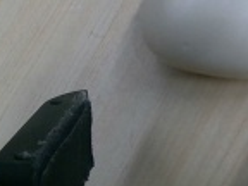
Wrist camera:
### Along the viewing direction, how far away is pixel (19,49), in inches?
5.9 in

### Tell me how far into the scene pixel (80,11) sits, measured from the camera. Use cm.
14.8 cm

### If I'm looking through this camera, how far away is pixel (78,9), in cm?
14.8 cm

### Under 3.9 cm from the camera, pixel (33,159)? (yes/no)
no

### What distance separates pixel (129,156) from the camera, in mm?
132 mm

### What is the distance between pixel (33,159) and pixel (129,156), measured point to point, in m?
0.065 m

